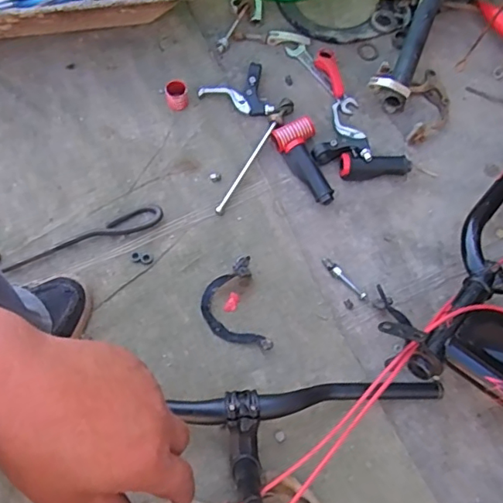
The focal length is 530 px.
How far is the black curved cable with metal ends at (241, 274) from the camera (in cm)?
72.0
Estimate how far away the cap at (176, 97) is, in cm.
81.2
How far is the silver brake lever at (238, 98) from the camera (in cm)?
81.8
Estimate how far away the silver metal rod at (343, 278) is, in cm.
74.9
